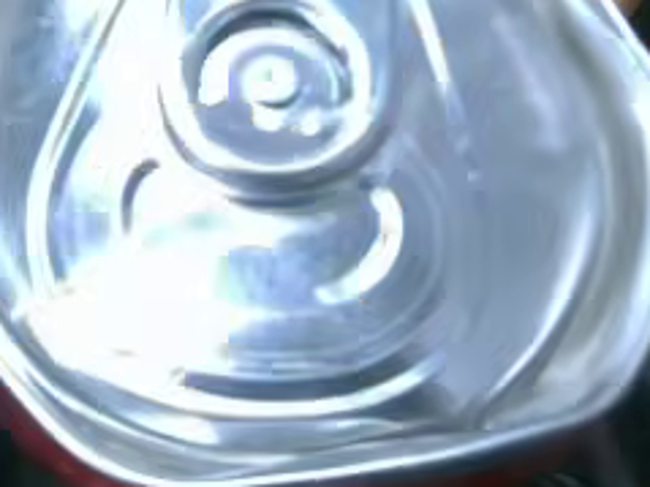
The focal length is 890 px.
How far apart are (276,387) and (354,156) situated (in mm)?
22

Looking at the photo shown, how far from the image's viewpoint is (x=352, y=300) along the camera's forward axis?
7.6 centimetres

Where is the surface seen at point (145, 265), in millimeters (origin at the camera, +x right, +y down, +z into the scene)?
(-15, 2, 74)

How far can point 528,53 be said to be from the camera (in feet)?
0.285

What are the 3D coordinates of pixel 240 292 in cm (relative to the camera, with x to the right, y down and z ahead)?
(-0.7, 0.4, 7.4)

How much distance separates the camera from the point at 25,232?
2.91 inches

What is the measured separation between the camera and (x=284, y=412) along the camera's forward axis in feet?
0.232

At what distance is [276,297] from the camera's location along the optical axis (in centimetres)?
7.5

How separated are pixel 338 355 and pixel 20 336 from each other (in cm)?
2.6

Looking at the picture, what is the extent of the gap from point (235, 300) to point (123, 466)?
0.017 meters

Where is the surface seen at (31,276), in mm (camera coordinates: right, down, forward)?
(-25, 3, 72)

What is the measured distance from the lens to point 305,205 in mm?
78

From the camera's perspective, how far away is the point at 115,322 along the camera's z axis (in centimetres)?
7.2

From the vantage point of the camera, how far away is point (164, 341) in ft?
0.235

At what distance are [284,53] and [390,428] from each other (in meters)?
0.035

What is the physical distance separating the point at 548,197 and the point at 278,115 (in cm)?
2.5

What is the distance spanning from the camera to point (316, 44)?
0.084 meters

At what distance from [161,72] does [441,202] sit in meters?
0.028
